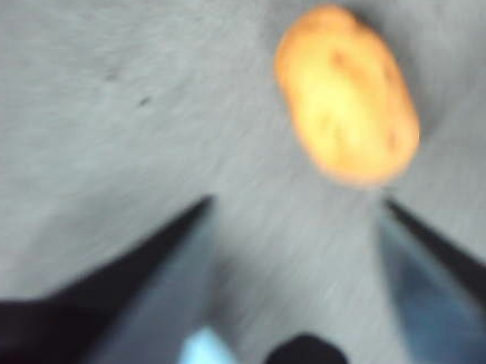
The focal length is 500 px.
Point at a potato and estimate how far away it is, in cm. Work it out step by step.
Location: (339, 77)
Endpoints: (291, 117), (402, 75)
Span in pixels = √((402 - 291)² + (117 - 75)²) = 119 px
True span ≈ 6.1 cm
Depth = focal length · true span / span in pixels = 500 · 6.1 / 119 = 25.6 cm
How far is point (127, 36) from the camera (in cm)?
29.8
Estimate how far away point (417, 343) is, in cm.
10.3
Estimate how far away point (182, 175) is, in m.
0.289
